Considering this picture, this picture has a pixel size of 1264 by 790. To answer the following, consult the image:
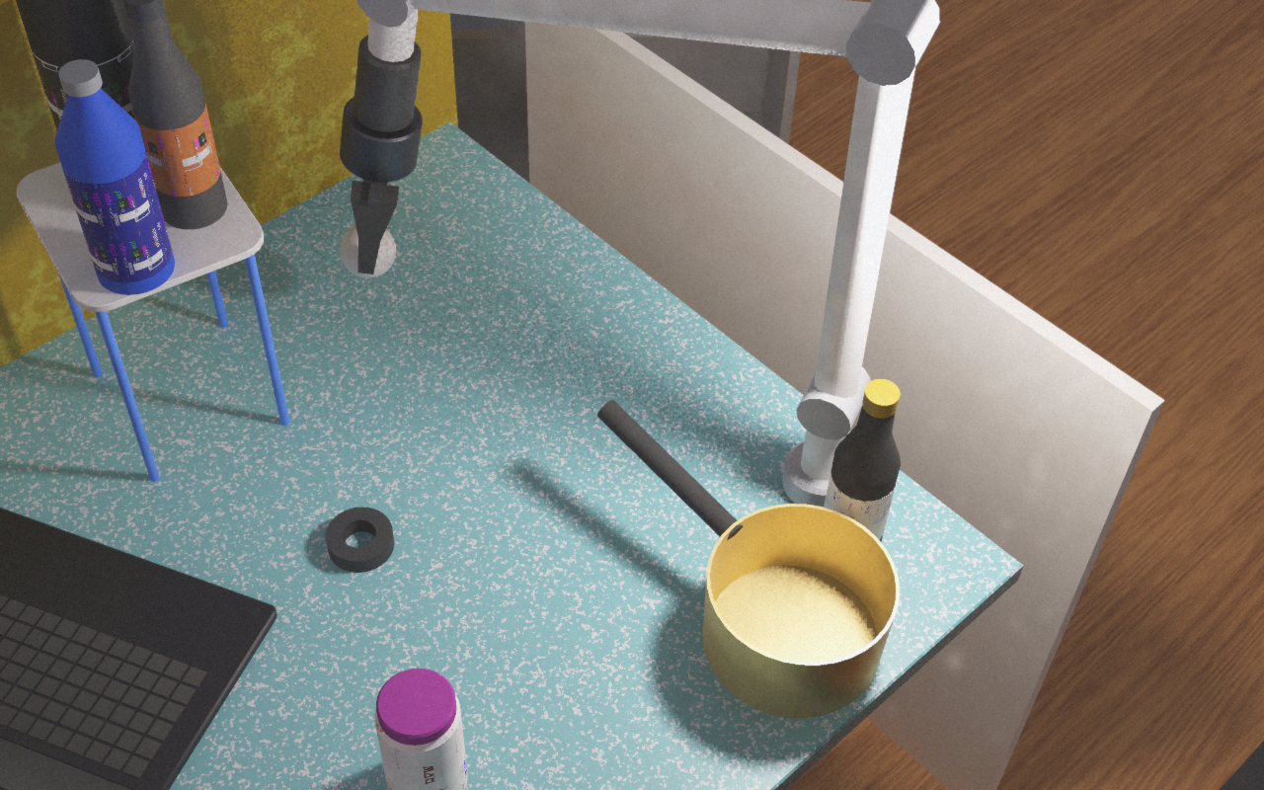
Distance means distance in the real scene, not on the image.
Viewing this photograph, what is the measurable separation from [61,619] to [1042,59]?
2.381m

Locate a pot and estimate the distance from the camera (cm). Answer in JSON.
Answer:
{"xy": [783, 593], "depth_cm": 151.0}

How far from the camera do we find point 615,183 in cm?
200.4

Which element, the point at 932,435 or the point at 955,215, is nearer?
the point at 932,435

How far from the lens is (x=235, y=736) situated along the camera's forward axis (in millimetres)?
1402

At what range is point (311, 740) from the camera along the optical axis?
4.599 ft

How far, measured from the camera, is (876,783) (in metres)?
2.174

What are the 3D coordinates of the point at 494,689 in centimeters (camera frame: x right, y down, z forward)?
(-12.4, 26.5, 143.9)

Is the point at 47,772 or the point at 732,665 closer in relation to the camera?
the point at 47,772

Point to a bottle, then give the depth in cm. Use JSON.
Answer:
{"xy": [112, 186], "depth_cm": 129.2}

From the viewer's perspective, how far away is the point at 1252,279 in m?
2.826

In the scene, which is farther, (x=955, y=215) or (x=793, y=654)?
(x=955, y=215)

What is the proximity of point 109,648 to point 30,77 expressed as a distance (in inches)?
20.97

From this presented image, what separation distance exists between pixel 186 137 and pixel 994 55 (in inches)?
87.18

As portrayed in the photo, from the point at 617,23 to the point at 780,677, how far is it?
56.6 cm

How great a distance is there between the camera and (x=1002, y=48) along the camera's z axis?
127.50 inches

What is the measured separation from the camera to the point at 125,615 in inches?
57.69

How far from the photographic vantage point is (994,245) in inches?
112.80

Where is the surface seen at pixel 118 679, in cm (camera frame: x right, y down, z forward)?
(-45.5, 25.3, 142.2)
